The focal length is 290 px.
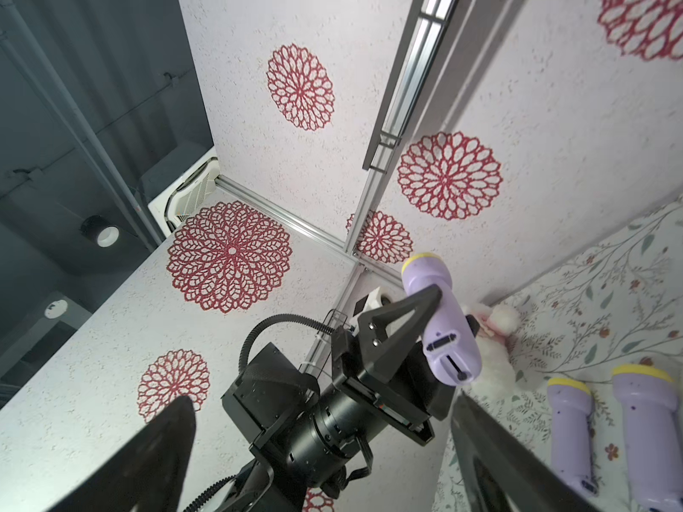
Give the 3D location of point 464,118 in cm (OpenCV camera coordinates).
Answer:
(21.7, -22.8, 52.0)

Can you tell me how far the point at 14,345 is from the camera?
6.406ft

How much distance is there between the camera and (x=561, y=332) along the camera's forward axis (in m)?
0.517

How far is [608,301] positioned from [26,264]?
364.7 centimetres

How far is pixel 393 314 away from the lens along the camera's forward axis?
0.243m

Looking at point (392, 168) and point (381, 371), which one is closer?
point (381, 371)

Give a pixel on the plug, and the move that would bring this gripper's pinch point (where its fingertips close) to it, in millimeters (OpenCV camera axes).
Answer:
(449, 360), offset (75, 14, 96)

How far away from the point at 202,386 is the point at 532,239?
833 mm

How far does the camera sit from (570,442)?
376mm

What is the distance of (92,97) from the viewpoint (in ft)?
7.329

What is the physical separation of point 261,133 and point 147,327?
0.575 metres

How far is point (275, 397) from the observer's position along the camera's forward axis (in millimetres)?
251

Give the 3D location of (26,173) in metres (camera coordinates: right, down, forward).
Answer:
(-2.457, -0.594, 2.055)

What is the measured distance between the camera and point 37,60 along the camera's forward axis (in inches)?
50.37

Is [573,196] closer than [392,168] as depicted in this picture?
Yes

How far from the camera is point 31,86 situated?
4.567 feet

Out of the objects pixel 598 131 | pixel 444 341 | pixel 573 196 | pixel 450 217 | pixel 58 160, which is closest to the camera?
pixel 444 341

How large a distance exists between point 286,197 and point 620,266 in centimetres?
77.8
